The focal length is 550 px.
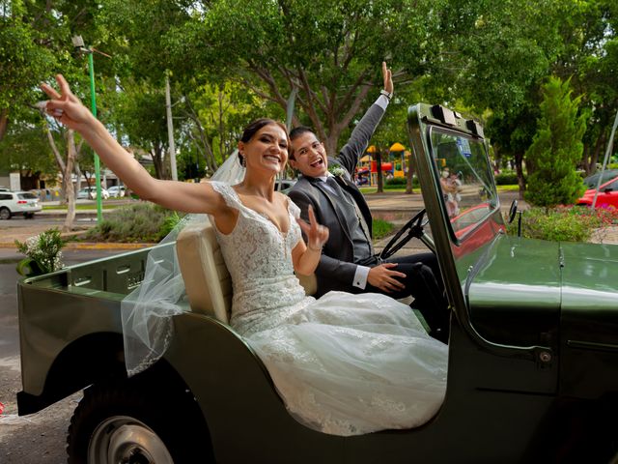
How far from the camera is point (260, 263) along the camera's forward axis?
2393 mm

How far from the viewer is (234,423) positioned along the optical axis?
204 centimetres

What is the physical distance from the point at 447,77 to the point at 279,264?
492 inches

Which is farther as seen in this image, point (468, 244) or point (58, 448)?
point (58, 448)

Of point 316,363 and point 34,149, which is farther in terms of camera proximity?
point 34,149

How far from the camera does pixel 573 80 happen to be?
73.7 ft

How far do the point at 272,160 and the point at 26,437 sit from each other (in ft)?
7.91

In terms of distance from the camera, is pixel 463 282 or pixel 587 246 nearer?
pixel 463 282

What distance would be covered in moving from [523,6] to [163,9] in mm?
8570

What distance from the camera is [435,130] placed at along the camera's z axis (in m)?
2.07

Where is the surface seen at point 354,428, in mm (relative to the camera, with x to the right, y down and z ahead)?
(159, 681, 1898)

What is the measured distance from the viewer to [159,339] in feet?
7.01

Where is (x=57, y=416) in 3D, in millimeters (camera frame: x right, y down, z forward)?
(-1709, 1250, 3723)

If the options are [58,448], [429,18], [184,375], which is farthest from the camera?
[429,18]

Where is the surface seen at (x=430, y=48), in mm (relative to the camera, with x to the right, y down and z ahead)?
(2675, -4039, 12094)

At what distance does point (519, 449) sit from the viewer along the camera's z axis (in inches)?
66.1

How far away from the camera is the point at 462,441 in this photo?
67.9 inches

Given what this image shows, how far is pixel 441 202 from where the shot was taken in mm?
1807

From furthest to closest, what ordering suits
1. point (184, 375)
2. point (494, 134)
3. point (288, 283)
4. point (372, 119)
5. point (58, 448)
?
point (494, 134)
point (372, 119)
point (58, 448)
point (288, 283)
point (184, 375)

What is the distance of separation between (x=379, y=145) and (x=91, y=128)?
1301 inches

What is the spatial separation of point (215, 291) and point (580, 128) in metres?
10.5

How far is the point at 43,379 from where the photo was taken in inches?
95.6

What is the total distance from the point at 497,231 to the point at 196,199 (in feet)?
5.26
